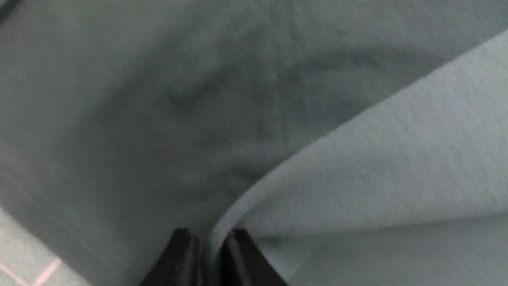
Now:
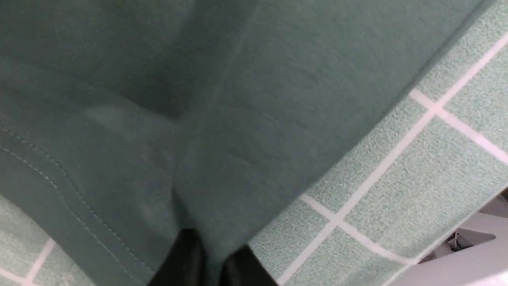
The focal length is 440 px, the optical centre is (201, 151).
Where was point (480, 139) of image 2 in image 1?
out of view
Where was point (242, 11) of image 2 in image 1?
out of view
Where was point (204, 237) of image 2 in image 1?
on the gripper
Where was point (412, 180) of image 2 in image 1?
out of view
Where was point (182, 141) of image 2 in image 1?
out of view
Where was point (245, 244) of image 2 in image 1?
on the gripper
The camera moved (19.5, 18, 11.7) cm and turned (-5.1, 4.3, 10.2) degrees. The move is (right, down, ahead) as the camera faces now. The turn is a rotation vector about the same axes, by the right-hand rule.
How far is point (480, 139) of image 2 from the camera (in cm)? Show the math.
Same point in image 1: out of view, so can't triangulate
Depth ≈ 14.4 cm
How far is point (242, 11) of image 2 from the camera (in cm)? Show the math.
Same point in image 1: out of view, so can't triangulate
Depth ≈ 12.3 cm
